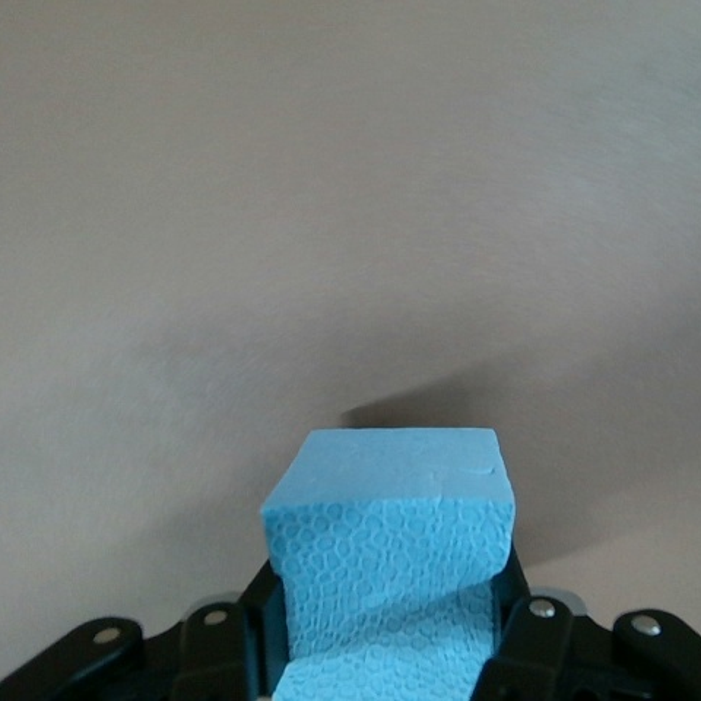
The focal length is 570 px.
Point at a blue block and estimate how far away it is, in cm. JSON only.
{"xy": [389, 522], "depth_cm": 12.8}
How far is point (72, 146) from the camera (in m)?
0.190
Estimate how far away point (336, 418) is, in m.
0.197
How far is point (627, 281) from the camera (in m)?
0.184
